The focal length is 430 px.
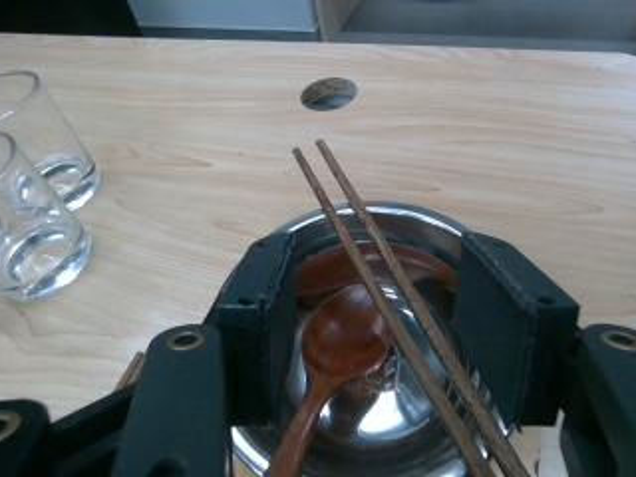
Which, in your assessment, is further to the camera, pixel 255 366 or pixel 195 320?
pixel 195 320

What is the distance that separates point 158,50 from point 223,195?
268 mm

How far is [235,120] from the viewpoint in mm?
376

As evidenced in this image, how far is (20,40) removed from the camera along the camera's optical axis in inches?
22.52

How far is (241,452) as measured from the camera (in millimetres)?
156

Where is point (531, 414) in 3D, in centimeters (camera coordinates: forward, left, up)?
(7.4, -3.8, -3.1)

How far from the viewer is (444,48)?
0.387m

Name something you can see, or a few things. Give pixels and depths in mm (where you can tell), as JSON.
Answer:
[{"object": "wooden spoon", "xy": [342, 344], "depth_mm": 201}, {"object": "chopsticks", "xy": [358, 259]}, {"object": "steel bowl", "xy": [378, 418], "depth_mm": 201}]

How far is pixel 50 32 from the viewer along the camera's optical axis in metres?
1.370

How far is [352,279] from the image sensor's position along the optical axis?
230mm

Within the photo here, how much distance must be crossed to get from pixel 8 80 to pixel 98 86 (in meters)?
0.149

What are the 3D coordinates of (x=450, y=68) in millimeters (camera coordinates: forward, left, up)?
(367, -115, 147)

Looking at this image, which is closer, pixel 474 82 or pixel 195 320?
pixel 195 320

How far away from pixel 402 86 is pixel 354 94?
0.134ft

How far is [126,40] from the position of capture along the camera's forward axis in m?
0.518

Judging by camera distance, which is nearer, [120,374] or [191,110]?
[120,374]

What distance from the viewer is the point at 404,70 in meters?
0.378

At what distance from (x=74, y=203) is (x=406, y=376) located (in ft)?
0.920
